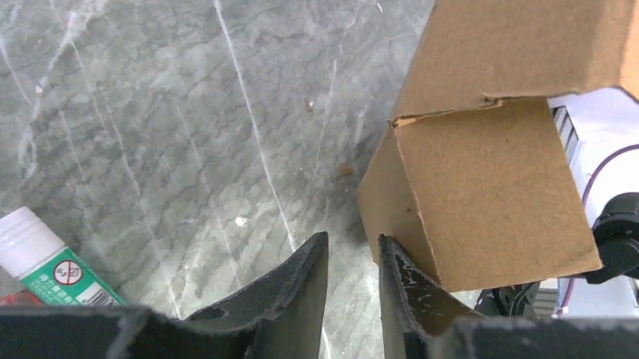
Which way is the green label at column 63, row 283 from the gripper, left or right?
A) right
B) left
B
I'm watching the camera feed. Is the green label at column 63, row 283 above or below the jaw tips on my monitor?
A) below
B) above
A
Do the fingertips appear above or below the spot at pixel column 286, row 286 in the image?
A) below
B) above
B
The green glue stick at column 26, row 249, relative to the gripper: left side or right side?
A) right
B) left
B
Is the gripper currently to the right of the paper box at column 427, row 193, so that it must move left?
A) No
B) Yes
A
